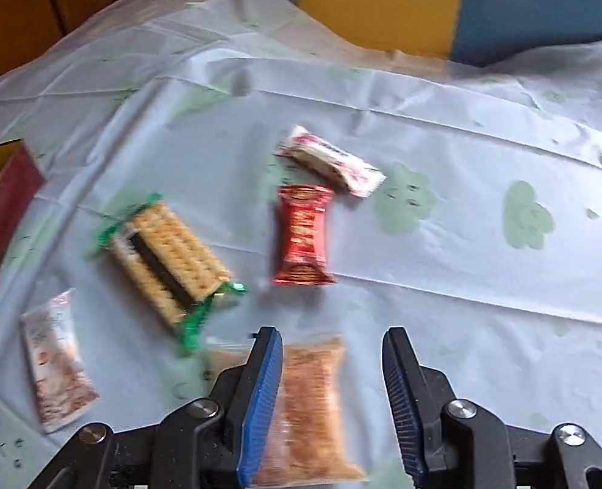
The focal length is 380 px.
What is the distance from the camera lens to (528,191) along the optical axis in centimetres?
26.2

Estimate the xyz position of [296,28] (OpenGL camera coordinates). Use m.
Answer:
(-0.017, 0.450, -0.693)

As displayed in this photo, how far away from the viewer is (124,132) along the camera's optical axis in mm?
322

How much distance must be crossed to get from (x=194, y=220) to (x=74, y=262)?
10.0 centimetres

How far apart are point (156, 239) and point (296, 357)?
0.118 metres

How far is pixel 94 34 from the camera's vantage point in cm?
56.8

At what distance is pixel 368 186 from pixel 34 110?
474 millimetres

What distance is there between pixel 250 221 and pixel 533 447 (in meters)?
0.223

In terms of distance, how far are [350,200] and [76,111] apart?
0.355 m

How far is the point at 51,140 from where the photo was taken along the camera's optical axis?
0.348 metres

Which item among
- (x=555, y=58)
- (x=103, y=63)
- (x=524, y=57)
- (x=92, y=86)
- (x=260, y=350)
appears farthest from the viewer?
(x=524, y=57)

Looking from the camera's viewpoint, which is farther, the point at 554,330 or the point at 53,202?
the point at 53,202

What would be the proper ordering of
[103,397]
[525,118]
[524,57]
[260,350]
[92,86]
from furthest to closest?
1. [524,57]
2. [92,86]
3. [525,118]
4. [103,397]
5. [260,350]

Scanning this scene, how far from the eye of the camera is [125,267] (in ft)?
0.739

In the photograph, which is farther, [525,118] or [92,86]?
[92,86]

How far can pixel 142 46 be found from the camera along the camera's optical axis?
18.25 inches

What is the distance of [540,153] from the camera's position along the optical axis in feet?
0.934

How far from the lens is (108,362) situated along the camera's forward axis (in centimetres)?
20.3

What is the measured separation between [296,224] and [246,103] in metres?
0.159

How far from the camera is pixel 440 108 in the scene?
0.322 meters

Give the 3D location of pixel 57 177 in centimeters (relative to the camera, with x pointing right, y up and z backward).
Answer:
(-23.9, 6.3, -30.6)

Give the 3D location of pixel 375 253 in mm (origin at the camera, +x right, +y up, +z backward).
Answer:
(48, -6, -239)
